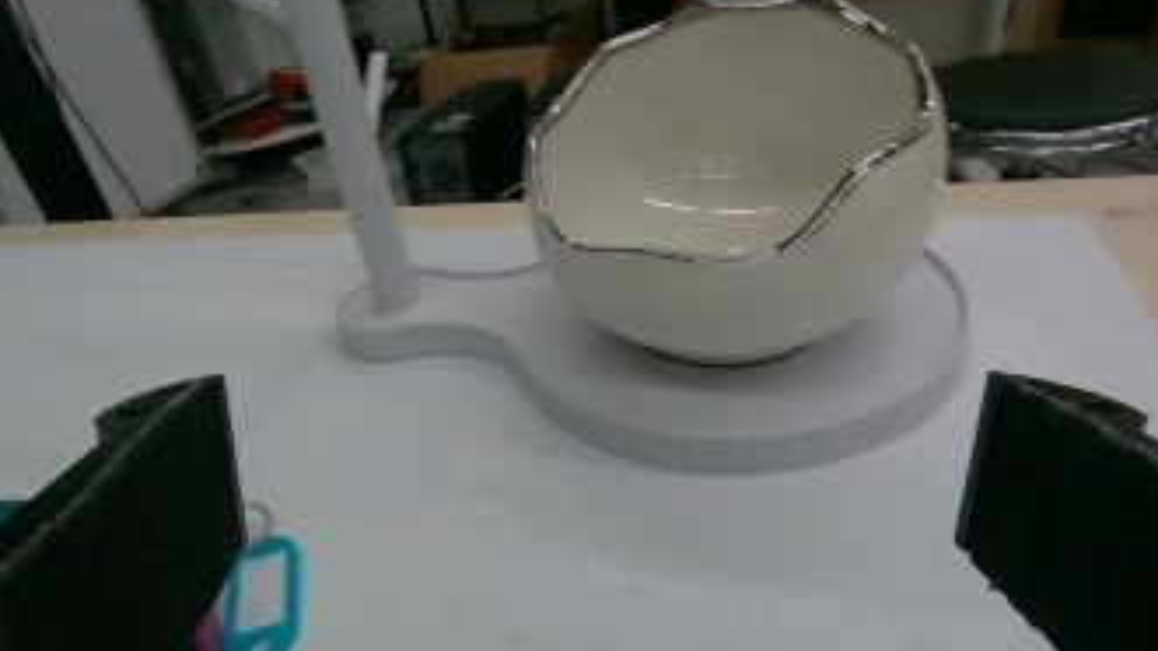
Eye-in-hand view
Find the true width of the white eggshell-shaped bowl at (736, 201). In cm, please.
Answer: 12.6 centimeters
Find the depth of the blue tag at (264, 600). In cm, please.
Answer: 22.9 centimeters
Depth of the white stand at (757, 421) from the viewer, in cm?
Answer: 23.7 centimeters
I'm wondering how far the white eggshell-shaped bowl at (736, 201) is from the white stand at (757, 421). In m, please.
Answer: 0.100 meters
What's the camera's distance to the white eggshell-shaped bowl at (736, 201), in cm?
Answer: 29.4 centimeters
